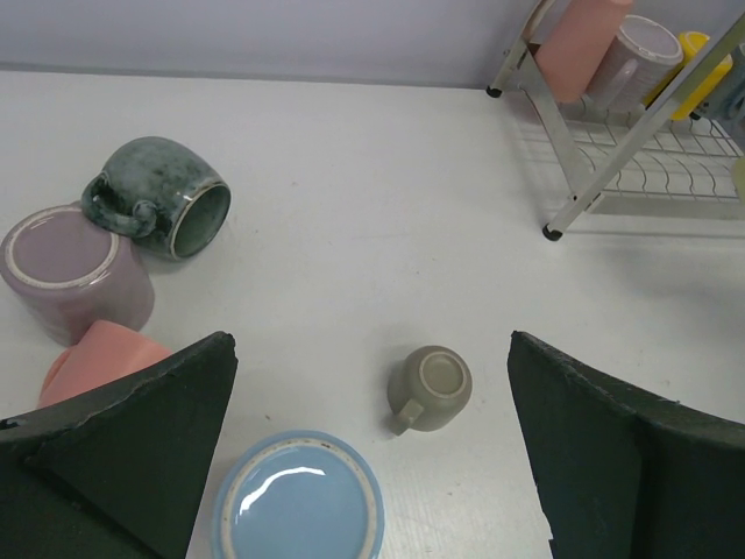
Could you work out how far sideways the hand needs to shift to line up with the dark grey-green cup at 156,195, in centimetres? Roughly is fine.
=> left: 17
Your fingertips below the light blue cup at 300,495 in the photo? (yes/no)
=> no
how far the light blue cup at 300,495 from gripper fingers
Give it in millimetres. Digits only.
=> 169
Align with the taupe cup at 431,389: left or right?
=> right
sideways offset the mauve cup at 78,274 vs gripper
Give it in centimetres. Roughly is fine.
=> left: 20
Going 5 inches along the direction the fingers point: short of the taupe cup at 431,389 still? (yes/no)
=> no
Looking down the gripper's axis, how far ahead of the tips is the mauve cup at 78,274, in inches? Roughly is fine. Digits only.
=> 5
